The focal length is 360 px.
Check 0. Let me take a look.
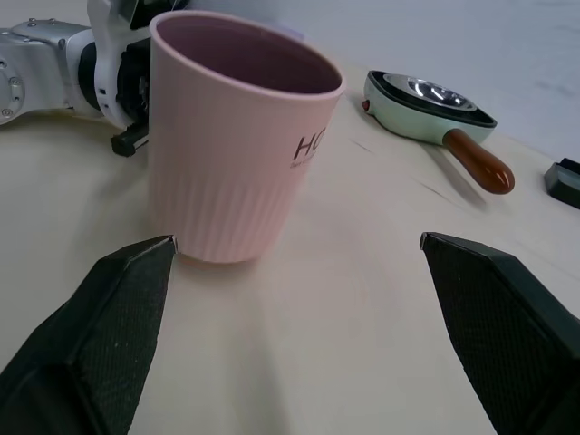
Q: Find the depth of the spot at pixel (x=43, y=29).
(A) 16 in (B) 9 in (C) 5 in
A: B
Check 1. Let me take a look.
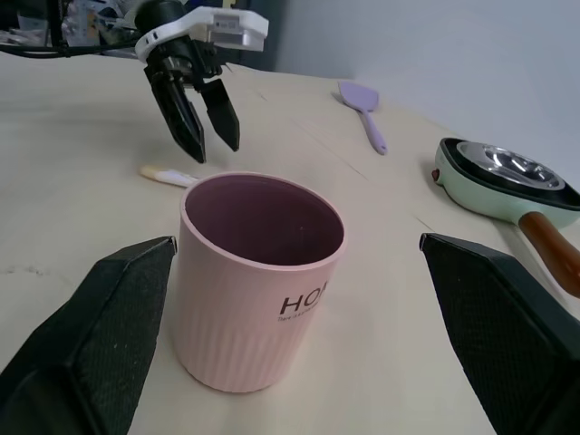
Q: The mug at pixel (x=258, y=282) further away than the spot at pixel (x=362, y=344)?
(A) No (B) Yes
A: A
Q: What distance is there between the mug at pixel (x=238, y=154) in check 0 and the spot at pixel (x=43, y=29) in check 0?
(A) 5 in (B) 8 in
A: B
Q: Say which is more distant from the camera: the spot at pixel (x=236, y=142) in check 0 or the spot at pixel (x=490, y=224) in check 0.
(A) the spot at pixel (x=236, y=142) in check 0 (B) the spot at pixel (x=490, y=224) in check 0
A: B
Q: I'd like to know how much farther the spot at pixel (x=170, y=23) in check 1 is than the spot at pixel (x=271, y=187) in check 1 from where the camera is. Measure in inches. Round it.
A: 4 in
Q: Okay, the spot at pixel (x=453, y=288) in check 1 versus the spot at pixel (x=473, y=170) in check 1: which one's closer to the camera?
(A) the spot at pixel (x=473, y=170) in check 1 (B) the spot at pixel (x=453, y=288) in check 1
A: B
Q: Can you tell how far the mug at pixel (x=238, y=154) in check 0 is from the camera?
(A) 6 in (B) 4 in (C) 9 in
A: A
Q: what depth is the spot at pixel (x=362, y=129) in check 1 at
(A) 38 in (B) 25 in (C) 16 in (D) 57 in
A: B
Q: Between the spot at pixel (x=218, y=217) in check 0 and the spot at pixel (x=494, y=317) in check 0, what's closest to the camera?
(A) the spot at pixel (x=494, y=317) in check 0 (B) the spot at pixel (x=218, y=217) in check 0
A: A
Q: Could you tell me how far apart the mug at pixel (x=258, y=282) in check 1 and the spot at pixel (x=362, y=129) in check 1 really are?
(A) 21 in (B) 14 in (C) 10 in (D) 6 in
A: A
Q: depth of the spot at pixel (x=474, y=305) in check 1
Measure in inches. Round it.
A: 3 in
